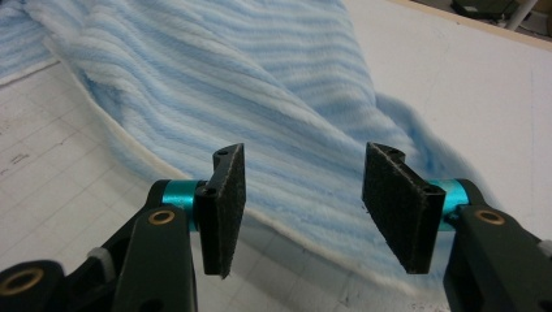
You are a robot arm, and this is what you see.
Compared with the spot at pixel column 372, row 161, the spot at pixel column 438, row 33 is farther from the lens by 17.6 cm.
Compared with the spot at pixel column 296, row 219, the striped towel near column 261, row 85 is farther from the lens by 3.0 cm.
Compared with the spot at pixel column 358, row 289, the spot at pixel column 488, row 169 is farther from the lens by 4.7 cm.
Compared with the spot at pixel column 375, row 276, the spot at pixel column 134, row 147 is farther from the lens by 2.7 cm.
